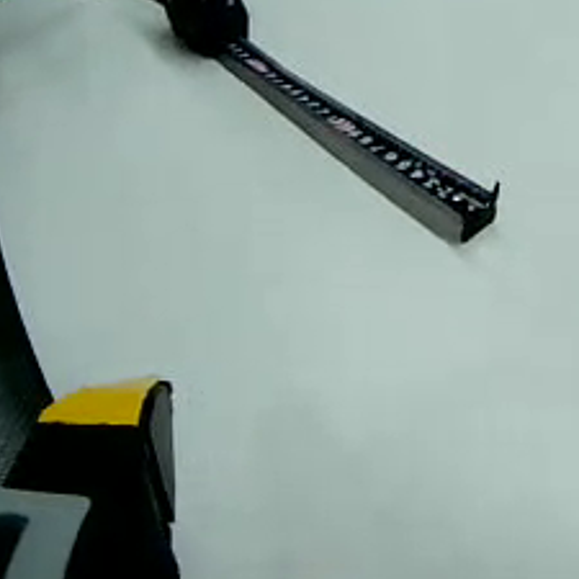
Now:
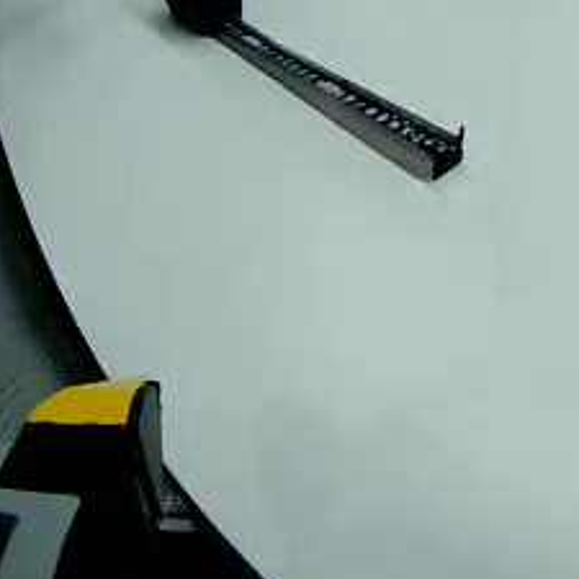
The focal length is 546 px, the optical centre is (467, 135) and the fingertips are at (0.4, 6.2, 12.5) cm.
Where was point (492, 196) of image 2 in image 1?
[523, 254]
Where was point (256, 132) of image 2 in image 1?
[257, 173]
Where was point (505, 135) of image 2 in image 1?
[535, 175]
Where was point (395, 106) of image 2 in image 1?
[418, 152]
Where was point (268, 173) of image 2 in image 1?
[270, 224]
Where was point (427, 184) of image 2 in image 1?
[454, 247]
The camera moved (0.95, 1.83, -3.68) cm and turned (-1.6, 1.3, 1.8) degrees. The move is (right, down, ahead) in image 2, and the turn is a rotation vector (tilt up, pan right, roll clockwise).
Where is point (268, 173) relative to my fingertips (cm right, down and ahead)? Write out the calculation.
In image 1: (270, 224)
Lens distortion: too large to triangulate
Depth ≈ 29.7 cm
Right of the camera ≈ -11.3 cm
Down from the camera ≈ 2.2 cm
From the fingertips = (right, down, depth) - fingertips = (-11.3, 2.2, 29.7) - (0.4, 6.2, 12.5) = (-11.7, -4.0, 17.2) cm
Would closing now pinch that exact spot? no
